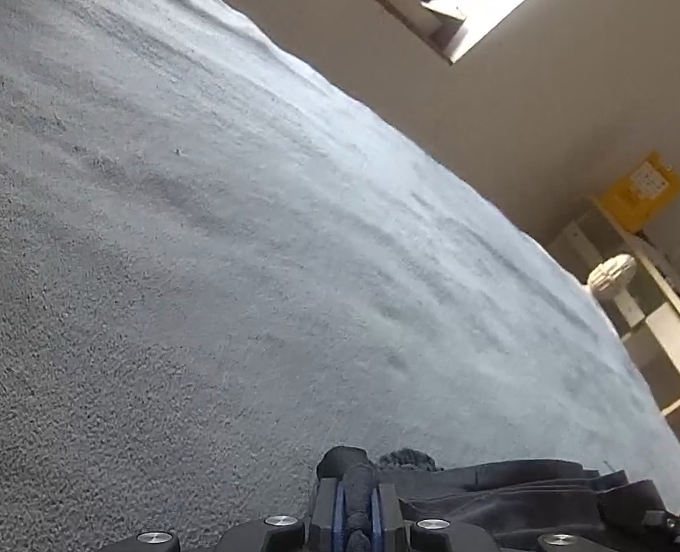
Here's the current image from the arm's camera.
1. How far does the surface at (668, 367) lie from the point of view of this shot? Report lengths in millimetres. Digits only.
1549
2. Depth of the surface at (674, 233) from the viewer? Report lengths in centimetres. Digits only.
200.0
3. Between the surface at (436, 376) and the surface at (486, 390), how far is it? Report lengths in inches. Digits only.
2.4
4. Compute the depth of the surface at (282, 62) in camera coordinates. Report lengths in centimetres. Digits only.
62.8
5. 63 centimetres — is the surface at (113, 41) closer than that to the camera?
yes
